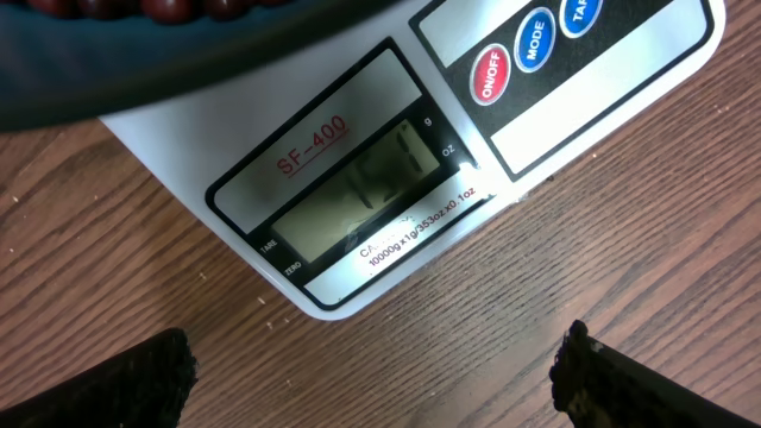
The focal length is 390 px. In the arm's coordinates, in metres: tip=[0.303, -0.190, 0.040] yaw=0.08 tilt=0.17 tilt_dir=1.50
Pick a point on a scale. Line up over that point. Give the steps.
Scale: at (352, 153)
Going straight down, the gripper lands at: (376, 288)
Error right in the image ≈ -0.007 m
Error up in the image ≈ 0.046 m
Image right, in the arm's axes = (cos(yaw), sin(yaw)) = (cos(0.08), sin(0.08)) = (0.997, 0.080)
Image up, in the arm's axes = (-sin(yaw), cos(yaw)) = (-0.080, 0.997)
Move = error right · image right + error up · image up = -0.007 · (0.997, 0.080) + 0.046 · (-0.080, 0.997) = (-0.011, 0.045) m
New position = tip + move = (0.303, -0.190) + (-0.011, 0.045) = (0.292, -0.145) m
Distance to move = √((-0.011)² + 0.045²) = 0.046 m
Already lined up (within 0.02 m)? 0.046 ≥ 0.02, so no
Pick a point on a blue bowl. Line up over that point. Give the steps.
Blue bowl: at (86, 67)
Going straight down, the gripper lands at: (376, 288)
Error right in the image ≈ -0.074 m
Error up in the image ≈ 0.067 m
Image right, in the arm's axes = (cos(yaw), sin(yaw)) = (cos(0.08), sin(0.08)) = (0.997, 0.080)
Image up, in the arm's axes = (-sin(yaw), cos(yaw)) = (-0.080, 0.997)
Move = error right · image right + error up · image up = -0.074 · (0.997, 0.080) + 0.067 · (-0.080, 0.997) = (-0.079, 0.061) m
New position = tip + move = (0.303, -0.190) + (-0.079, 0.061) = (0.224, -0.129) m
Distance to move = √((-0.079)² + 0.061²) = 0.100 m
Already lined up (within 0.02 m)? 0.100 ≥ 0.02, so no
